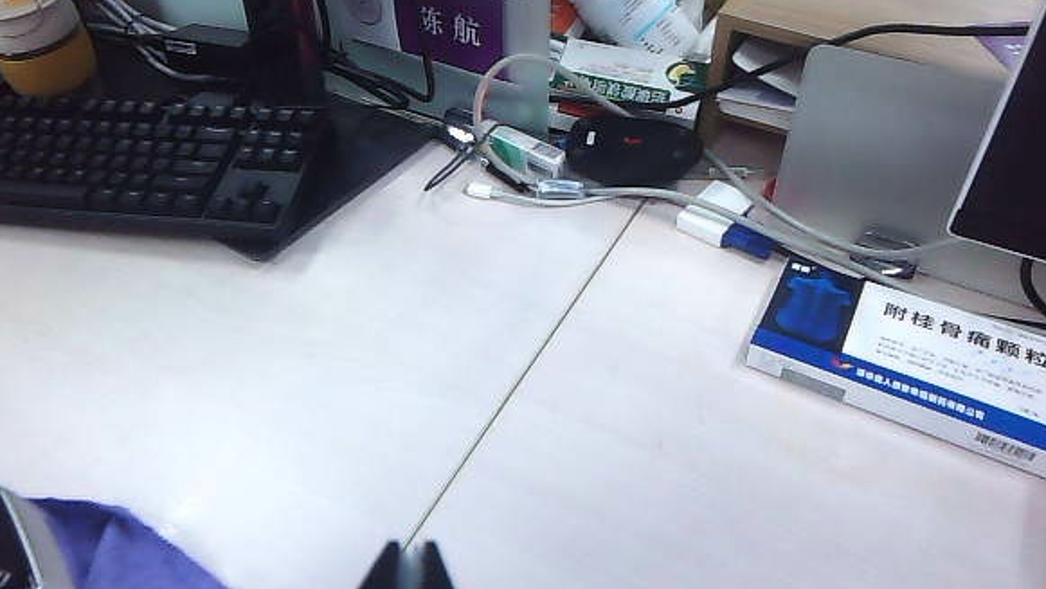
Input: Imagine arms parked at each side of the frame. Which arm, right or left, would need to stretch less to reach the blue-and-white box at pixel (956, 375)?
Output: Right
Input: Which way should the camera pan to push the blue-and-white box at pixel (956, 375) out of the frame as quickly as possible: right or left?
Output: Left
